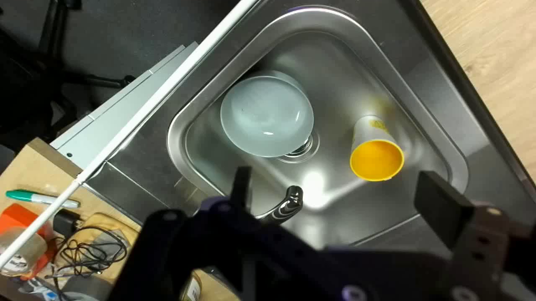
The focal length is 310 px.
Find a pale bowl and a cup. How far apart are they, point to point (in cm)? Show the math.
Pale bowl: pixel (266, 117), depth ≈ 63.9 cm
Cup: pixel (377, 160), depth ≈ 60.7 cm
Difference in the image plane ≈ 23.7 cm
Depth difference = 63.9 - 60.7 = 3.2 cm
Straight-line distance = √(difference in the image plane² + depth difference²) = √(23.7² + 3.2²) = 23.9 cm
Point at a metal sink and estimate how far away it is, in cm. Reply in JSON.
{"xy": [335, 75], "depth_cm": 57.7}
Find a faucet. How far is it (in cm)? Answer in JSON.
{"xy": [289, 205], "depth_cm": 40.1}
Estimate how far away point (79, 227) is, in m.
0.811
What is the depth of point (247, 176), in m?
0.145
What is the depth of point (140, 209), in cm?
61.9
